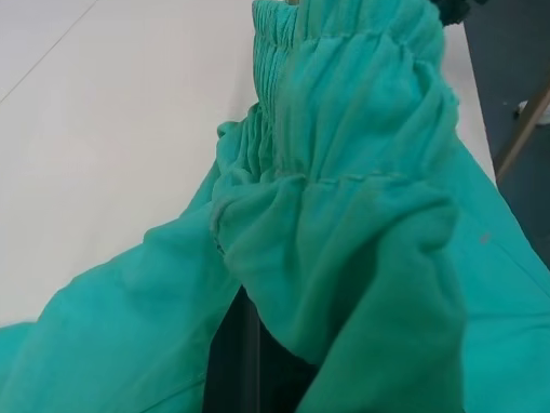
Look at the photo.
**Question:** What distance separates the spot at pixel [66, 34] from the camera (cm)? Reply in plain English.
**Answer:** The spot at pixel [66, 34] is at a depth of 41cm.

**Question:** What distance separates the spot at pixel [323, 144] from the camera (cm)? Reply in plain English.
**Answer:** The spot at pixel [323, 144] is at a depth of 7cm.

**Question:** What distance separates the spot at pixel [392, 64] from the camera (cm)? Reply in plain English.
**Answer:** The spot at pixel [392, 64] is at a depth of 7cm.

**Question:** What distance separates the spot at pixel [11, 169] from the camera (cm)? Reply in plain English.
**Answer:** The spot at pixel [11, 169] is at a depth of 29cm.

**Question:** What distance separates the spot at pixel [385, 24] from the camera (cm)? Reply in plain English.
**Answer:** The spot at pixel [385, 24] is at a depth of 7cm.

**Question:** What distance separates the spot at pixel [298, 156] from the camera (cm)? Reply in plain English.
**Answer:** The spot at pixel [298, 156] is at a depth of 7cm.

